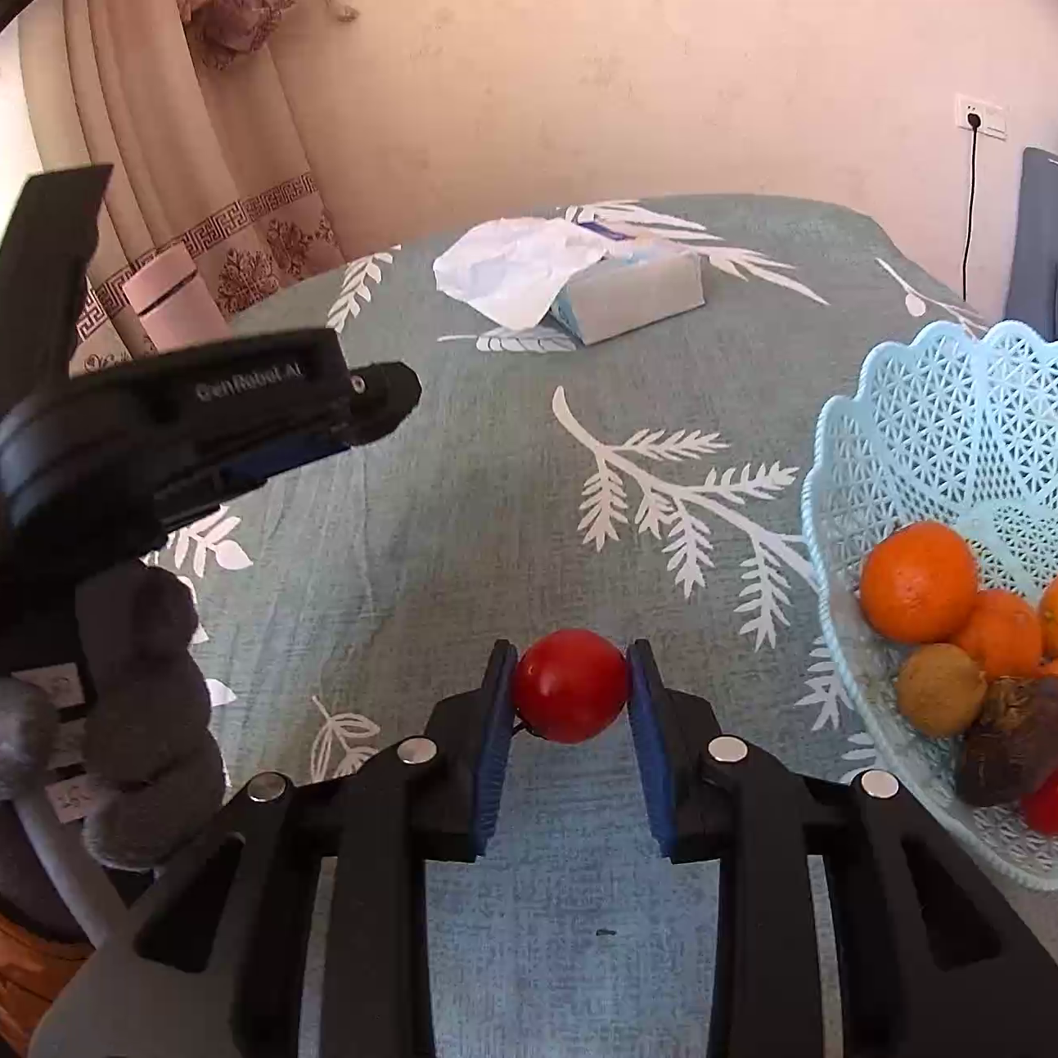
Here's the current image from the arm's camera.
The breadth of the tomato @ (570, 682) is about 2.8 centimetres.
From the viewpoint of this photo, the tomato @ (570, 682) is 11.2 centimetres away.
